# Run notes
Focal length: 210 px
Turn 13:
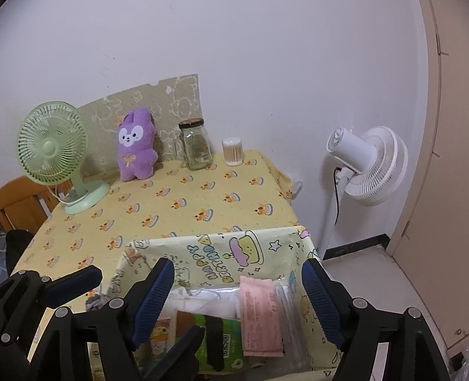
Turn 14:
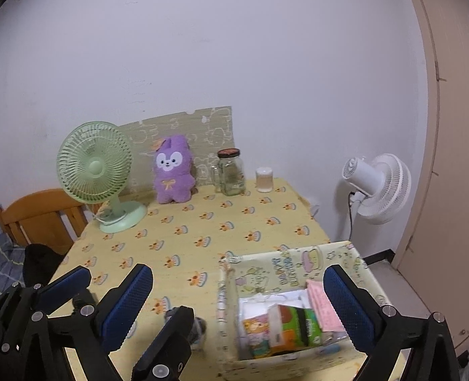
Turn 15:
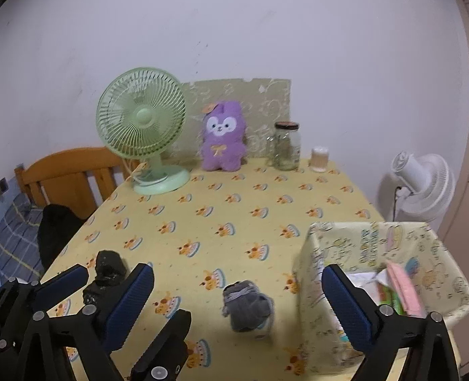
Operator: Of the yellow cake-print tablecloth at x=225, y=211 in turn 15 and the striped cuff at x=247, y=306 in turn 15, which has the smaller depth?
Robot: striped cuff
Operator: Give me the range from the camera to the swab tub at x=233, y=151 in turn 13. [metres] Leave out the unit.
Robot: 0.585
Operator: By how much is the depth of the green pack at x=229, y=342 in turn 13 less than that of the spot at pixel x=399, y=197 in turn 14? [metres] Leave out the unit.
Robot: 0.399
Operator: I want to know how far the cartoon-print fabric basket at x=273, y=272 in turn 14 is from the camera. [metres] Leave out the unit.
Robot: 0.279
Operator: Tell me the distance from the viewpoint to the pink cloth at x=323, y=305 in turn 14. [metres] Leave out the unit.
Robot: 0.229
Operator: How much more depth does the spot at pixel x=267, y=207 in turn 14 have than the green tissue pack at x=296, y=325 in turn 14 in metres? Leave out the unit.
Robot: 0.399
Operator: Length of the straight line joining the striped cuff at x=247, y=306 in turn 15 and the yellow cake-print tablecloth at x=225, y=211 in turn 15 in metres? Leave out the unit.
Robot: 0.253
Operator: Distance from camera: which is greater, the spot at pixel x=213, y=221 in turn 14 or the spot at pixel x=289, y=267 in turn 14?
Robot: spot at pixel x=213, y=221 in turn 14
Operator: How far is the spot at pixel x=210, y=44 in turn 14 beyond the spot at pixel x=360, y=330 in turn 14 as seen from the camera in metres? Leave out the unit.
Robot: 0.521
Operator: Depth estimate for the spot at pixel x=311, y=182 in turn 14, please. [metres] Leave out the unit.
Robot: 0.832
